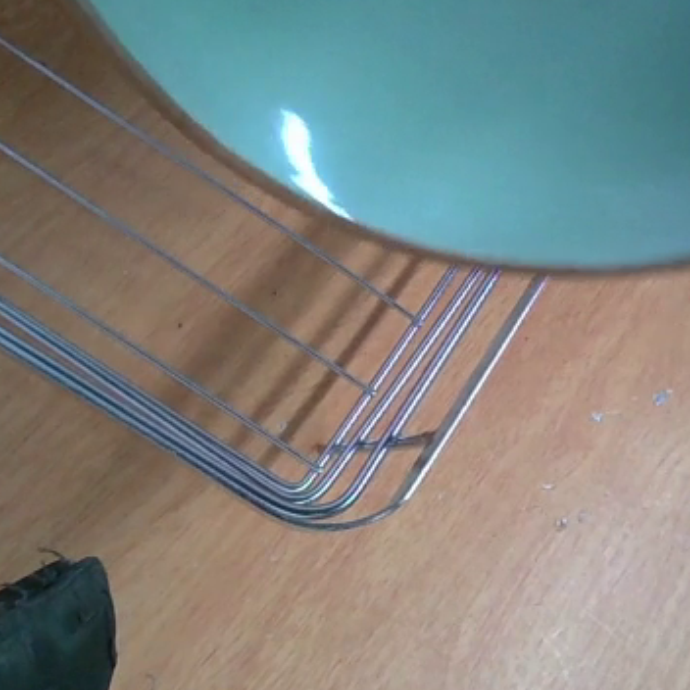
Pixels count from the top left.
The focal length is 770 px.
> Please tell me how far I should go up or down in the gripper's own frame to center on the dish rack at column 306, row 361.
55 millimeters down
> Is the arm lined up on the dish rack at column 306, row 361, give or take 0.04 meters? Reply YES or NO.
NO
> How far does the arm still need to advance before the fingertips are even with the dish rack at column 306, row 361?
around 170 millimeters
